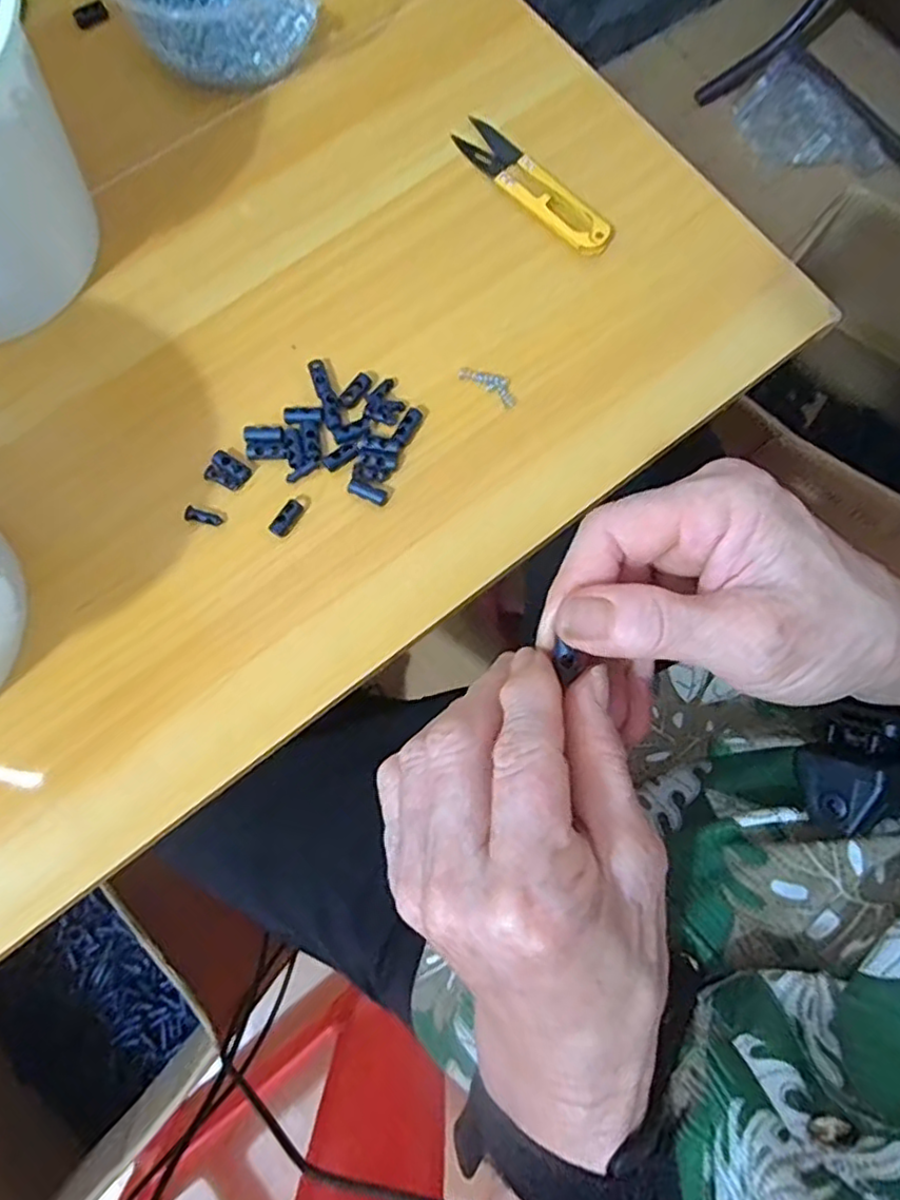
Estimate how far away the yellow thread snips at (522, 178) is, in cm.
36.1
